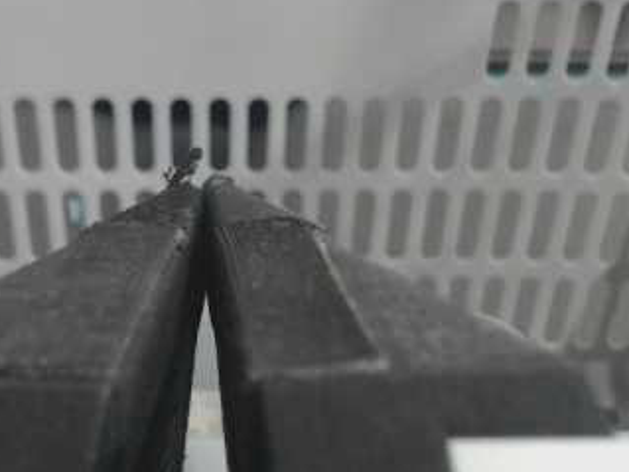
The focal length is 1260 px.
Input: Estimate how far the surface at (385, 76) lies from the surface at (456, 18) in the physical scene.
A: 3.4cm
B: 29.7cm
C: 7.0cm
D: 14.4cm
Output: A
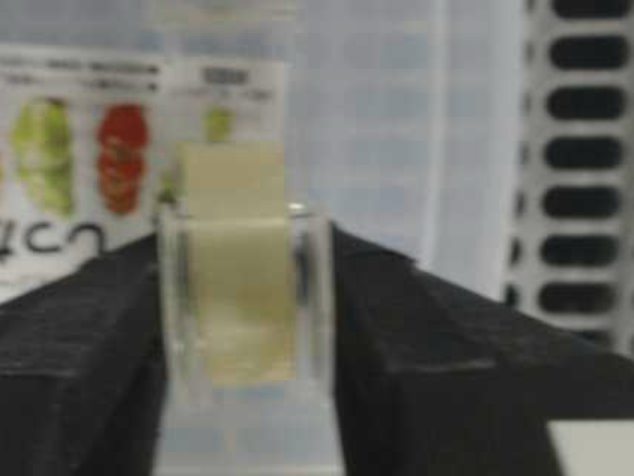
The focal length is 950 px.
Input: Estimate how far the surface at (47, 129) lies from the surface at (346, 126) in the physical scene.
A: 3.2cm
B: 0.9cm
C: 1.7cm
D: 6.0cm
Output: D
